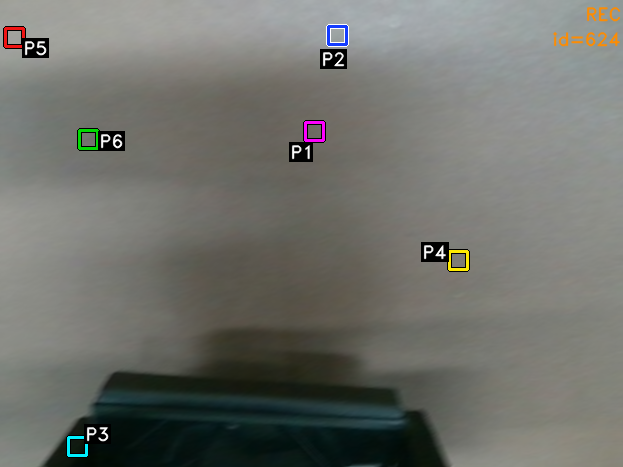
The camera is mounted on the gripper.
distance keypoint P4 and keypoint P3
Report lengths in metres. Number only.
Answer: 0.11
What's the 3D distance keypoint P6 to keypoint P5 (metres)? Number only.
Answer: 0.03
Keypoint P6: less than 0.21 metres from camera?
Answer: Yes
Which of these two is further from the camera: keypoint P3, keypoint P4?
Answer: keypoint P4
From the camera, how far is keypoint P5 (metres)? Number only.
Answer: 0.14
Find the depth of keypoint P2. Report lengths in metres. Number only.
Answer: 0.14
